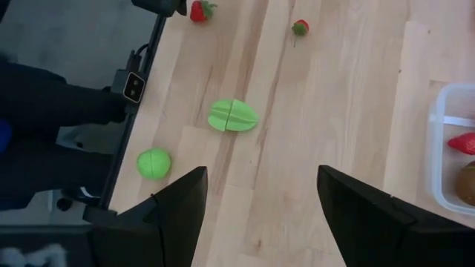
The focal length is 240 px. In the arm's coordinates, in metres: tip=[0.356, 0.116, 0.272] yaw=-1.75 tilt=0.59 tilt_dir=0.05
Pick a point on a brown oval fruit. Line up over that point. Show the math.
Brown oval fruit: pixel (465, 177)
Going straight down, the gripper lands at: (270, 184)
Offset right in the image ~ 0.259 m
Offset up in the image ~ 0.009 m
Image right, in the arm's axes = (cos(yaw), sin(yaw)) = (cos(-1.75), sin(-1.75)) = (-0.178, -0.984)
Image up, in the arm's axes = (-sin(yaw), cos(yaw)) = (0.984, -0.178)
Move = offset right * image right + offset up * image up = 0.259 * (-0.178, -0.984) + 0.009 * (0.984, -0.178) = (-0.037, -0.256) m
Target = tip + move = (0.356, 0.116) + (-0.037, -0.256) = (0.319, -0.140) m
Distance to move = sqrt((-0.037)**2 + (-0.256)**2) = 0.259 m
Lined up already (within 0.02 m)? 0.259 >= 0.02, so no
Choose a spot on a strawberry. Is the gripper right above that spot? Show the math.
Strawberry: pixel (203, 10)
Going straight down, the gripper lands at: (270, 184)
Offset right in the image ~ -0.108 m
Offset up in the image ~ 0.297 m
Image right, in the arm's axes = (cos(yaw), sin(yaw)) = (cos(-1.75), sin(-1.75)) = (-0.178, -0.984)
Image up, in the arm's axes = (-sin(yaw), cos(yaw)) = (0.984, -0.178)
Move = offset right * image right + offset up * image up = -0.108 * (-0.178, -0.984) + 0.297 * (0.984, -0.178) = (0.311, 0.053) m
Target = tip + move = (0.356, 0.116) + (0.311, 0.053) = (0.667, 0.169) m
Distance to move = sqrt(0.311**2 + 0.053**2) = 0.315 m
Lined up (within 0.02 m)? 0.315 >= 0.02, so no
